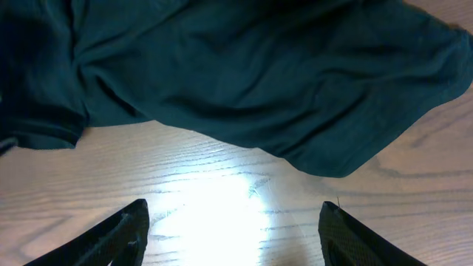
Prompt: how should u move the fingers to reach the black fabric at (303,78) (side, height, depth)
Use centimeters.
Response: 8.1cm right, then 1.0cm up, then 21.5cm forward

